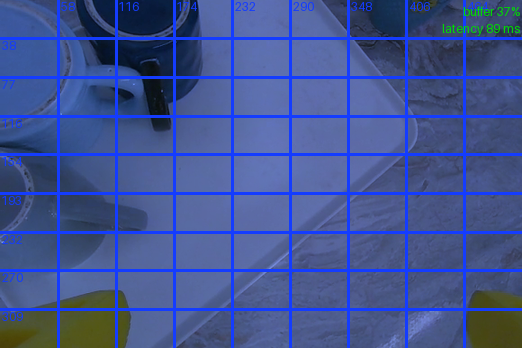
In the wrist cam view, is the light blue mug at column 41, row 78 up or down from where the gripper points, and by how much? 0.033 metres up.
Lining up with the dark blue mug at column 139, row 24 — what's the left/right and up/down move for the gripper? 0.110 metres left, then 0.063 metres up.
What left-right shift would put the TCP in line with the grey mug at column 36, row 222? 0.142 metres left.
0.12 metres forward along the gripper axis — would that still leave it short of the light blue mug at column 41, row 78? Yes.
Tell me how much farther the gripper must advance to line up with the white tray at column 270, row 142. 0.251 metres.
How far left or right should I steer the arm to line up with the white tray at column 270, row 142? 0.025 metres left.
